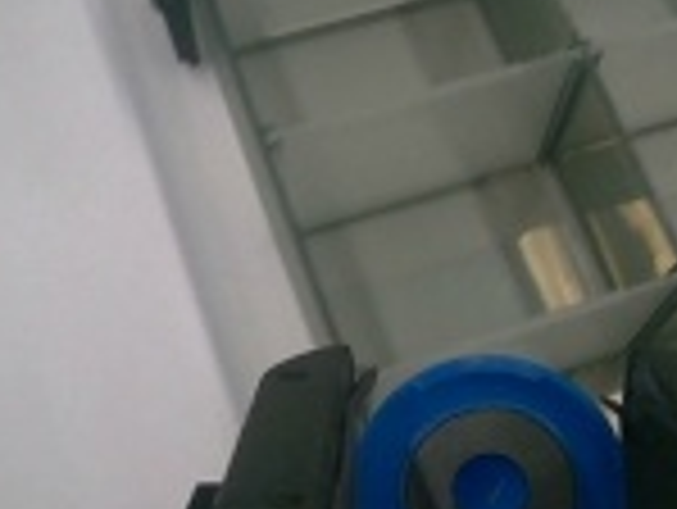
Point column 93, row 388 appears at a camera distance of 20 centimeters.
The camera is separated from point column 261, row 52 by 24 centimeters.
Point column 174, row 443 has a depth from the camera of 20 centimeters.
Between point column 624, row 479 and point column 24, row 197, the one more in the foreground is point column 624, row 479.
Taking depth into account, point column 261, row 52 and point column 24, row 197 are 6 centimeters apart.
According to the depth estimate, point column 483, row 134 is 20 centimeters from the camera.
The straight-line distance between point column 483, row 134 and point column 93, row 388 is 10 centimeters.
